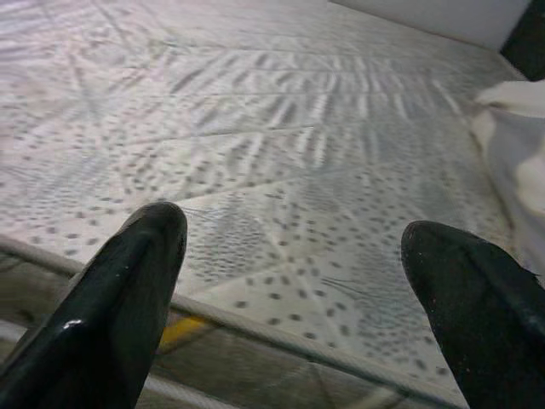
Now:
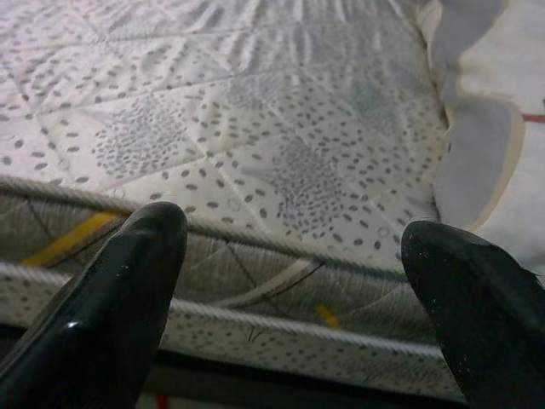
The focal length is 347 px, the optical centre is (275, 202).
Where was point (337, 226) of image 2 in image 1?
[419, 350]
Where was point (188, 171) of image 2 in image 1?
[271, 278]
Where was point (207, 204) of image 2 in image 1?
[290, 317]
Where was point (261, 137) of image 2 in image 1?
[339, 243]
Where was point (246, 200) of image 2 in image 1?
[327, 314]
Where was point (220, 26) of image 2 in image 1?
[293, 123]
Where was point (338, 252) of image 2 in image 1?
[422, 382]
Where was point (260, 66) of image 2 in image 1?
[332, 164]
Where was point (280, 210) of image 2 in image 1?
[361, 328]
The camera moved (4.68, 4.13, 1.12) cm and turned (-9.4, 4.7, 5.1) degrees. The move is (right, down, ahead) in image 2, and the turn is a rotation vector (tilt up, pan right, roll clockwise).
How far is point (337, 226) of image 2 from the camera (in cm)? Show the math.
Same point in image 1: (419, 350)
Lens distortion: small
Without the rotation = (419, 350) rotated by (9.4, -4.7, -5.1) degrees = (390, 272)
Disparity in x = 390 - 337 = 53 px
Pixels from centre = 390 - 275 = 115 px
Depth = (focal length × move right - pixels from centre × move ahead) / disparity = (347 × 4.68 - 115 × 1.12) / 53 = (1623.96 - 128.8) / 53 = 1495.16 / 53 = 28.2 cm
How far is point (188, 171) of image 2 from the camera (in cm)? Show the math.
Same point in image 1: (271, 278)
Lens distortion: small
Without the rotation = (271, 278) rotated by (9.4, -4.7, -5.1) degrees = (247, 221)
Disparity in x = 247 - 188 = 59 px
Pixels from centre = 247 - 275 = -28 px
Depth = (focal length × move right - pixels from centre × move ahead) / disparity = (347 × 4.68 - (-28) × 1.12) / 59 = (1623.96 - (-31.36)) / 59 = 1655.32 / 59 = 28.1 cm
